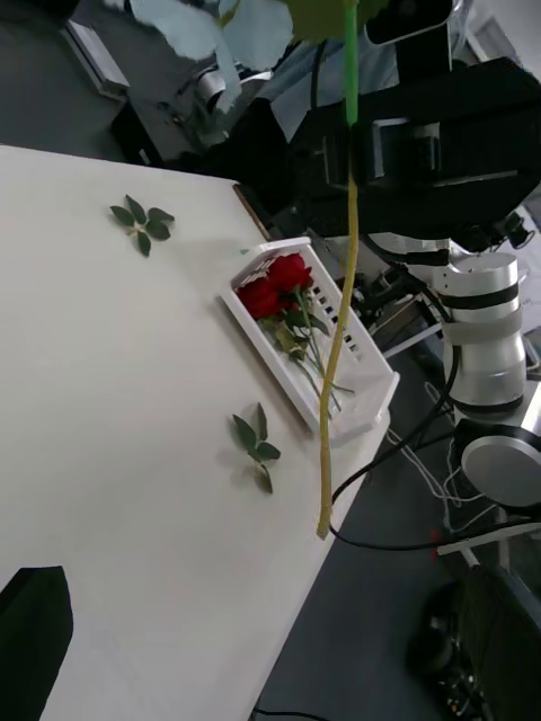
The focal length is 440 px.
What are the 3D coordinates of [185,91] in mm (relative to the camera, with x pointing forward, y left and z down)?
(3214, 606, -1979)

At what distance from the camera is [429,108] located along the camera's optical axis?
0.639ft

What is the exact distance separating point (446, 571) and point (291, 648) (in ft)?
4.91

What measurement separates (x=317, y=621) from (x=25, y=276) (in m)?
1.65

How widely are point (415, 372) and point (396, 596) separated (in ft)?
7.73

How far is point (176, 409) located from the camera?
58.2 centimetres

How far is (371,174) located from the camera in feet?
0.53

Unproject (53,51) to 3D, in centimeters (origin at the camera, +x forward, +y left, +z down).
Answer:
(219.8, 107.9, -156.1)

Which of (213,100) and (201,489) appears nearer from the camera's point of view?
(201,489)

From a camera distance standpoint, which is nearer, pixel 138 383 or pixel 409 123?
pixel 409 123

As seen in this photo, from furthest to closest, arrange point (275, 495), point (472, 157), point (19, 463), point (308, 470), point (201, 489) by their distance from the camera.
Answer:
1. point (308, 470)
2. point (275, 495)
3. point (201, 489)
4. point (19, 463)
5. point (472, 157)

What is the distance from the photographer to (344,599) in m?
1.83

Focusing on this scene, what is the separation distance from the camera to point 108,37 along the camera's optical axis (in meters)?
2.75

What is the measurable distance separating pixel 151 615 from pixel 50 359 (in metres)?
0.28

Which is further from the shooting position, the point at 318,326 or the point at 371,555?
the point at 371,555

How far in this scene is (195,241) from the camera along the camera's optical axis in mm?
828

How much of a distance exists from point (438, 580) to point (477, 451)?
2.51 metres

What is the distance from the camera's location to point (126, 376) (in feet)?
1.79

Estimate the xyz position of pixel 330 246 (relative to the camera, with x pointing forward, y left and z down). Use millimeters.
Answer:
(2174, -308, -566)

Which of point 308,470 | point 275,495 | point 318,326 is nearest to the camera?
point 275,495

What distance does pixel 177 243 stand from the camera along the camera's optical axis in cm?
78.0

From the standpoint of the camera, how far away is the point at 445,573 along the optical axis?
8.468 ft

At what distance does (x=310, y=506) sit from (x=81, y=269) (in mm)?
484
